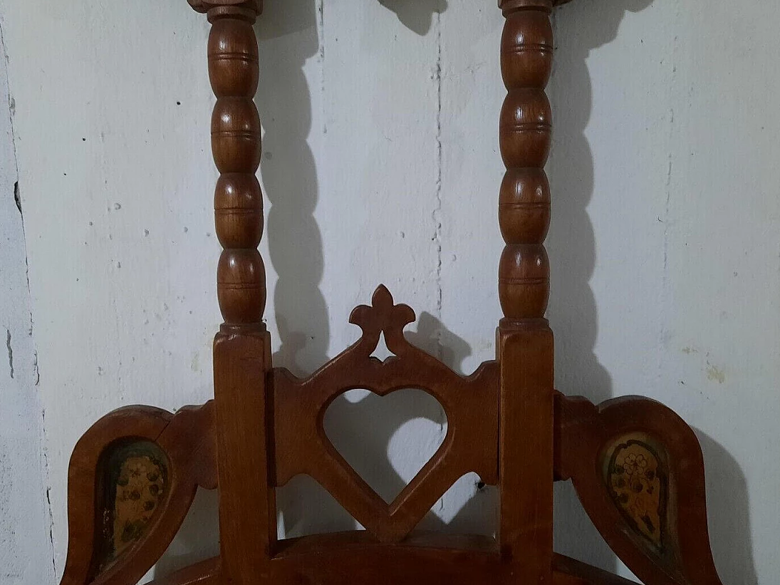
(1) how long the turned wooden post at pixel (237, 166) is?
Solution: around 28.3 cm
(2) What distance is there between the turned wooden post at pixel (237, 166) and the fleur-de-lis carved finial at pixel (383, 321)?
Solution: around 19.2 cm
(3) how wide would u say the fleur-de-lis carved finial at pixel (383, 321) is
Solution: around 5.8 cm
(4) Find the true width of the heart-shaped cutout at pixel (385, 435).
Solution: around 12.2 cm
